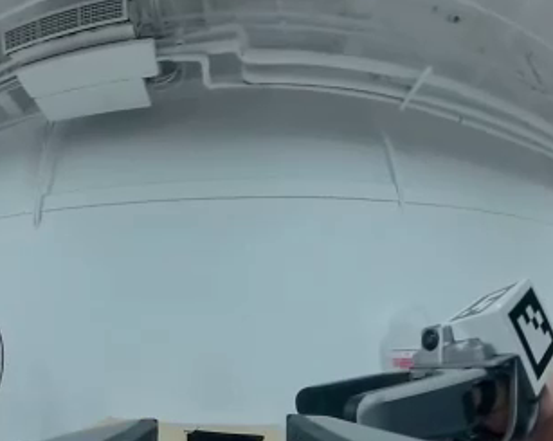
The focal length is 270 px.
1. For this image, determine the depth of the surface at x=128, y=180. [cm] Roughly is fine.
185 cm or so.
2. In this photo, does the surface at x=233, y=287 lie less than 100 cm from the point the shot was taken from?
Nope
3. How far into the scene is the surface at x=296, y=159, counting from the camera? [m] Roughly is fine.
About 2.09 m from the camera.
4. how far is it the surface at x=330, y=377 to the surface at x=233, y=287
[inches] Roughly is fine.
Around 32 in, point to point.
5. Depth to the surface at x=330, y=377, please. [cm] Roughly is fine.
It's 145 cm away.
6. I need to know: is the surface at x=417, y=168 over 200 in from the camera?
Nope
